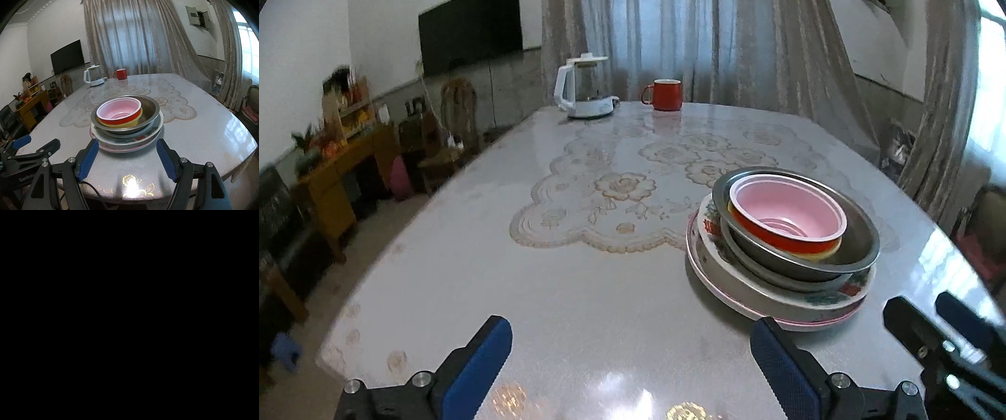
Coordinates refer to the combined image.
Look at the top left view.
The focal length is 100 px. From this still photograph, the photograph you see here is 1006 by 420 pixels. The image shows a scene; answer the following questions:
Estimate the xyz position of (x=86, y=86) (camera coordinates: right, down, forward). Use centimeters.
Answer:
(-39.2, -25.5, 87.8)

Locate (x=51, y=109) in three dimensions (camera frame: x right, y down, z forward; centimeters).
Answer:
(-214.6, -10.1, 220.6)

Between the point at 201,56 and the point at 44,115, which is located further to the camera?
the point at 44,115

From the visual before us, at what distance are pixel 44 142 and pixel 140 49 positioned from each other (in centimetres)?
198.6

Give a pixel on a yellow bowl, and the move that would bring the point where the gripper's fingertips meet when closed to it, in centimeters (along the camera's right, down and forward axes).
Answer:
(129, 123), offset (0.4, -1.2, 8.5)

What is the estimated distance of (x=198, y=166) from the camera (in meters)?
0.064

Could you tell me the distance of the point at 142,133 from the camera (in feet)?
0.706

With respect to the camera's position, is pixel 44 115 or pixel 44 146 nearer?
pixel 44 146

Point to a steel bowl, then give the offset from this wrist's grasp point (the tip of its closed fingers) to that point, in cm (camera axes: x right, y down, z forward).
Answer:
[149,110], offset (5.8, -4.4, 13.8)

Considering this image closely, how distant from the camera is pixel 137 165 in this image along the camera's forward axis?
0.188 meters

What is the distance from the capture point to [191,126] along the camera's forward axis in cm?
25.3

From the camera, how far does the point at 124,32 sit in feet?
4.730

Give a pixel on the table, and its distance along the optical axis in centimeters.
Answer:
(202, 129), 23.3 centimeters

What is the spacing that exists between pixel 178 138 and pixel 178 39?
6.434ft

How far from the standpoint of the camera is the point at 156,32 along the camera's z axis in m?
1.346

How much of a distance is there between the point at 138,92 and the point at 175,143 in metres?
0.360

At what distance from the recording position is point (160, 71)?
1.753 meters

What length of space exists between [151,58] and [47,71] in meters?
2.721

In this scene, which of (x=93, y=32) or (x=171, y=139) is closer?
(x=171, y=139)

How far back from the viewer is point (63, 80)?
2.037 meters
